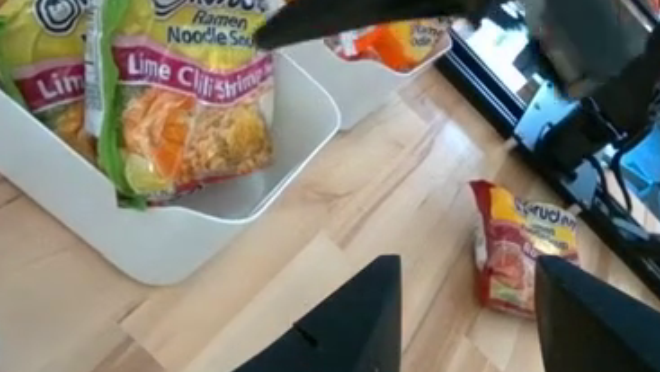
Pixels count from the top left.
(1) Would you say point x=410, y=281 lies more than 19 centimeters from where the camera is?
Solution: Yes
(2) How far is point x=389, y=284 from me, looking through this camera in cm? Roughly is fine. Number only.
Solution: 9
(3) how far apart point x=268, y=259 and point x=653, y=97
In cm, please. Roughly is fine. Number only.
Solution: 42
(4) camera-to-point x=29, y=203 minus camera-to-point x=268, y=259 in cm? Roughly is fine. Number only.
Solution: -6
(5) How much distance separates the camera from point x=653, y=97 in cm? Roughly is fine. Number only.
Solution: 54
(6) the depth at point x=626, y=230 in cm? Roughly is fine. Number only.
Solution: 66
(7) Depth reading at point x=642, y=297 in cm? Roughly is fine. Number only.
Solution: 64
